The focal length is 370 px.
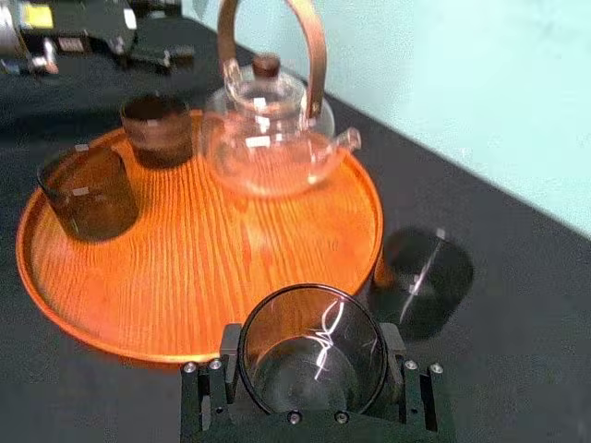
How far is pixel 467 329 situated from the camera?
0.29 m

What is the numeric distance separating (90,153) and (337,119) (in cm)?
32.7

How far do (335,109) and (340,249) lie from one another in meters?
0.29

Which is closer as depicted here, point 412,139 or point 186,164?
point 186,164

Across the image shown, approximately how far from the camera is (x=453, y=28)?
15.82 inches

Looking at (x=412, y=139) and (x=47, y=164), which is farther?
(x=412, y=139)

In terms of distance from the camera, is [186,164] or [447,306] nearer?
[447,306]

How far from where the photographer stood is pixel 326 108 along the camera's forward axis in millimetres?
371

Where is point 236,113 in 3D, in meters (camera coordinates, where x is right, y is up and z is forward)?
(-0.058, 0.107, 0.344)

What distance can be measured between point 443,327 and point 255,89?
270mm

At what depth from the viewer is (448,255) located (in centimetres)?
28.5

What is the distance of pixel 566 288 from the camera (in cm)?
32.5

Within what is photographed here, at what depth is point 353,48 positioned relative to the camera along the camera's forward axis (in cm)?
52.0

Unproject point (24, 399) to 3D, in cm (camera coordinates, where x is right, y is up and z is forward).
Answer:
(-17.5, -11.0, 23.1)

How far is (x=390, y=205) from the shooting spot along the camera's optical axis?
1.290 feet

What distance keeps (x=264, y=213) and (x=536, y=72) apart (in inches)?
12.10

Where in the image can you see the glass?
(312,324)

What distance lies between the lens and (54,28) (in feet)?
1.10
